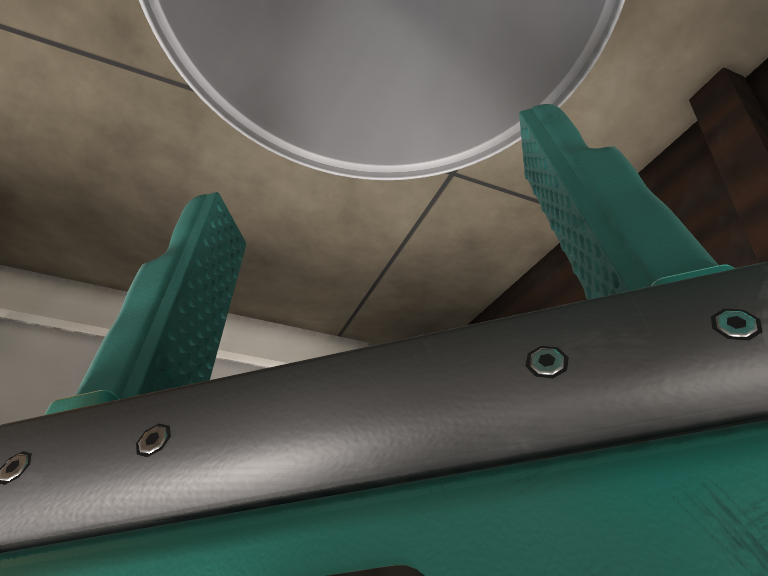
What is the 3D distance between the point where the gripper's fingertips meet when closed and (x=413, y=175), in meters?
0.211

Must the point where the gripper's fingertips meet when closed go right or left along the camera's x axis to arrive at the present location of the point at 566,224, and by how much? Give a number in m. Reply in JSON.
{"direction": "right", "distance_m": 0.044}

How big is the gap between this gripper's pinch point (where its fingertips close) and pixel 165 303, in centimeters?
6.7

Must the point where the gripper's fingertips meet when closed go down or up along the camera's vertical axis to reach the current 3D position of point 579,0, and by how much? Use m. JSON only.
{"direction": "up", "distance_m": 0.130}

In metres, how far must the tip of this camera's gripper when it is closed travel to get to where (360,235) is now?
0.697

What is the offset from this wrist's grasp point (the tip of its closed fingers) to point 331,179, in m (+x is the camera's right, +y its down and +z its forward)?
(-0.072, -0.125, 0.589)

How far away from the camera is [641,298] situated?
63 millimetres

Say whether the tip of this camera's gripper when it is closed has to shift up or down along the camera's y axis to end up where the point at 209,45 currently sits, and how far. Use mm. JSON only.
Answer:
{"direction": "up", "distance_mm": 116}

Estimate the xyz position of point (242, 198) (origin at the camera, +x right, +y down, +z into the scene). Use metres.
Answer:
(-0.214, -0.136, 0.780)

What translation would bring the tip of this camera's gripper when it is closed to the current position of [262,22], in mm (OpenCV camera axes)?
(-82, -157, 214)

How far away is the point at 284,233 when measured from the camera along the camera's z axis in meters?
0.848

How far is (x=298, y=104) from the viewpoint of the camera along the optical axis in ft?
1.188

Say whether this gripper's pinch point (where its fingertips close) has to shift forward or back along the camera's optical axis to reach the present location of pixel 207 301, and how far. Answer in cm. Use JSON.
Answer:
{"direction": "back", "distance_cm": 2.2}

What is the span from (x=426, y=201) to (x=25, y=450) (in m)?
0.722

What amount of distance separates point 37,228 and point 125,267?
0.150 metres

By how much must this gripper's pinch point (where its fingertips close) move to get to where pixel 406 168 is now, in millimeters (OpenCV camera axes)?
(19, -52, 207)

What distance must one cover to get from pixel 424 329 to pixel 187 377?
100.6cm

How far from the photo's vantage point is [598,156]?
0.110 metres

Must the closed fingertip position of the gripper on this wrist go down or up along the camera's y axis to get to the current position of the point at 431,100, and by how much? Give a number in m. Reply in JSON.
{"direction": "up", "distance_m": 0.107}

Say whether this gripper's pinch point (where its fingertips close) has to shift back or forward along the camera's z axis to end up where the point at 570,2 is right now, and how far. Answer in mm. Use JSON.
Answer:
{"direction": "forward", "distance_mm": 148}
